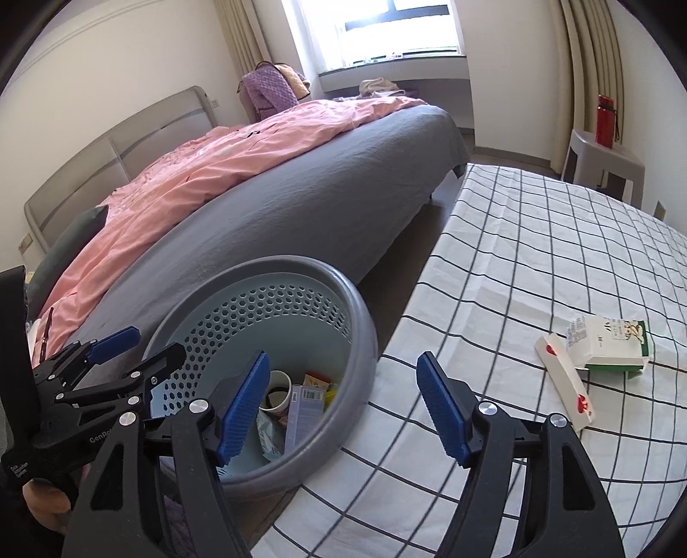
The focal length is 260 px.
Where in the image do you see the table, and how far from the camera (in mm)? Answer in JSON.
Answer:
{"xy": [537, 240], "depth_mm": 255}

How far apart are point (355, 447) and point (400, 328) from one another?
100 mm

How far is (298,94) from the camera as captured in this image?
59.61 inches

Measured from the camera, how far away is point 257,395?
0.099 meters

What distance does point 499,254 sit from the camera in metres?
0.250

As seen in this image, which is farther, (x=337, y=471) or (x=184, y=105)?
(x=184, y=105)

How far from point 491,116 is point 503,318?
1841 mm

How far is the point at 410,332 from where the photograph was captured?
0.206 meters

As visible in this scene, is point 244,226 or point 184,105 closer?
point 244,226

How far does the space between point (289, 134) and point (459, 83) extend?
195.1 cm

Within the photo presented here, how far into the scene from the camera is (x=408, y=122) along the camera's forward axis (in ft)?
2.248

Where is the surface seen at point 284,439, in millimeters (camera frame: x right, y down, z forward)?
(-92, 237, 356)

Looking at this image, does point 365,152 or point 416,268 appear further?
point 416,268

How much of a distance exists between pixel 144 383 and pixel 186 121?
2.462 metres

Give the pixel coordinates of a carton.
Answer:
(610, 343)

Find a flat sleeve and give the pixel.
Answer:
(566, 382)

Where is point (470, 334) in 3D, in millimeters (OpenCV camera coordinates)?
(103, 38, 196)

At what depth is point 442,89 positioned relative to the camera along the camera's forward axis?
1653 mm

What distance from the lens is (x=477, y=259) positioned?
0.821 ft

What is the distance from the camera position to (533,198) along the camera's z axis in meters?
0.317
